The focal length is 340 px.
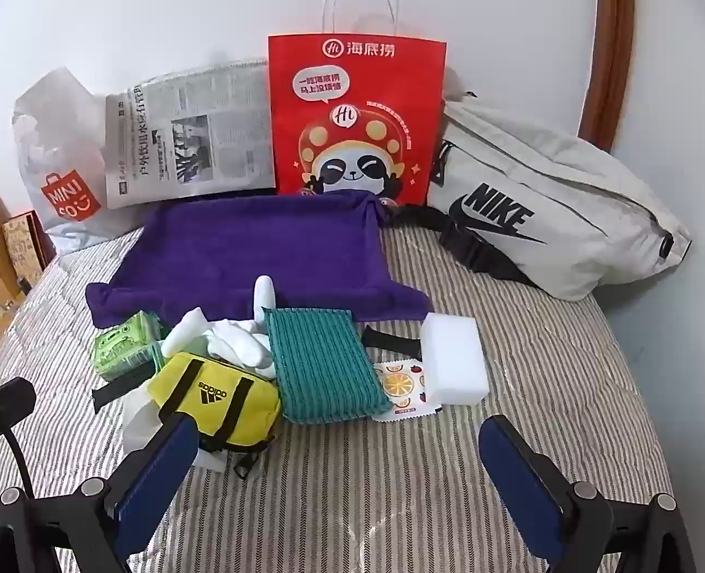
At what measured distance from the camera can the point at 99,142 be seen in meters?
0.365

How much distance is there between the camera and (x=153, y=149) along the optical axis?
0.423 m

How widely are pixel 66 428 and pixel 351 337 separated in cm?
31.5

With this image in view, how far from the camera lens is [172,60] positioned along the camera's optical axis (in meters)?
0.398

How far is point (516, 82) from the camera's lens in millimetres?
458

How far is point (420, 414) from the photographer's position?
272mm

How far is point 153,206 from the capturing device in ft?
1.627

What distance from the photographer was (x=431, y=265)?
1.417 ft

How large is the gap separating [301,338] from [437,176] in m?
0.315

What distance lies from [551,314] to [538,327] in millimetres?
37

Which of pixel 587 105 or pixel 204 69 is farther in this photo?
pixel 587 105

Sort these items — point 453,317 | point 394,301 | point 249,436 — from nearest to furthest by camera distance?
point 249,436 → point 453,317 → point 394,301

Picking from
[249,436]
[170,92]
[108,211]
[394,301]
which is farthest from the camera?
[108,211]

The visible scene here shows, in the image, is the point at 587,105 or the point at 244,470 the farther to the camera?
the point at 587,105

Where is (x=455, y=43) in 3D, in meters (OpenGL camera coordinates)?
(0.164, 0.388, -0.416)

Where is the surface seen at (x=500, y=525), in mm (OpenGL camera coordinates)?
(119, -183, -198)

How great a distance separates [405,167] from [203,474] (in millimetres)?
446

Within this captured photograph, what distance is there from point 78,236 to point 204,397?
0.448m

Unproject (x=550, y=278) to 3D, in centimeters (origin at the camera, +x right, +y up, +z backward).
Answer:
(25.6, 1.6, -38.4)

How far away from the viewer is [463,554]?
18.3 centimetres

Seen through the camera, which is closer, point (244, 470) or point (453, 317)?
point (244, 470)

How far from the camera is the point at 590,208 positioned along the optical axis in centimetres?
32.1

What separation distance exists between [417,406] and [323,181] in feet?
1.112
